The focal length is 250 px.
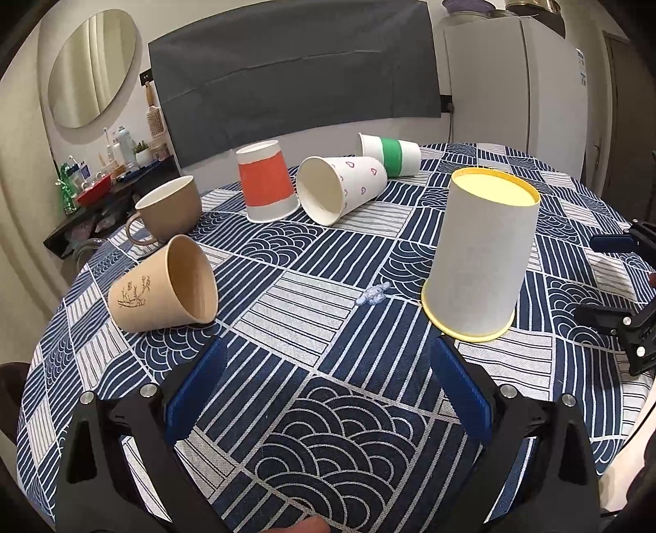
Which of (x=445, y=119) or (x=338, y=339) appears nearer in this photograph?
(x=338, y=339)

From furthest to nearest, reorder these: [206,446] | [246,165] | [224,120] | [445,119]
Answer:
[445,119], [224,120], [246,165], [206,446]

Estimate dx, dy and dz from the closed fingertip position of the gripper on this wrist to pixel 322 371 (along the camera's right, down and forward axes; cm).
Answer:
(-0.3, 2.7, 1.2)

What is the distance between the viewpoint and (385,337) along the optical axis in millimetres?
155

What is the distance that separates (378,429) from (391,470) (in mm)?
24

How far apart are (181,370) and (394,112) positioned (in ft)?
3.667

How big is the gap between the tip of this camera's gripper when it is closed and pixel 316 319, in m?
0.046

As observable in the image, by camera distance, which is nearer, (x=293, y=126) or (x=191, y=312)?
(x=191, y=312)

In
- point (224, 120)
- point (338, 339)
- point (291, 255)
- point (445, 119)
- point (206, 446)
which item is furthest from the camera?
point (445, 119)

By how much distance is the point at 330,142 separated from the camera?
931mm

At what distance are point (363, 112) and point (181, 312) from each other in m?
1.010

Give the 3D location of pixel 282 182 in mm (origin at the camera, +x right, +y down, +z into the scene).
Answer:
(-54, -103, 288)

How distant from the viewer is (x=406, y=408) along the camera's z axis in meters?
0.117

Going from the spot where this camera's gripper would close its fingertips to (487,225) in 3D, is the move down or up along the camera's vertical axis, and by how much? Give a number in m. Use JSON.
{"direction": "up", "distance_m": 0.055}

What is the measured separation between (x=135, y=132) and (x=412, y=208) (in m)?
1.094

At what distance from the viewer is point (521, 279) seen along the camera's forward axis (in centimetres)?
11.8

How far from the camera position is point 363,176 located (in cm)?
25.5

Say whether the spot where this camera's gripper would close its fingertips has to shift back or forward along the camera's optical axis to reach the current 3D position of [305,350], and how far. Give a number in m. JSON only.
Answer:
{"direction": "forward", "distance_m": 0.026}

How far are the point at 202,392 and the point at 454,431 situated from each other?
0.399ft

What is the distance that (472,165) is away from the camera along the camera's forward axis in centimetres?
39.0

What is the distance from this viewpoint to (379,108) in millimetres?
872

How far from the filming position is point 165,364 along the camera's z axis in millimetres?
155

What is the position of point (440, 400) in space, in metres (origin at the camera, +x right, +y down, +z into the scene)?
(0.062, 0.072, 0.115)

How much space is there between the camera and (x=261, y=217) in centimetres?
30.0

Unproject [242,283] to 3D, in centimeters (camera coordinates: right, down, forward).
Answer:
(-7.6, 1.4, 21.8)

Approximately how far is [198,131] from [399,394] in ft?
3.454

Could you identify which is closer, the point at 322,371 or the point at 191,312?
the point at 322,371
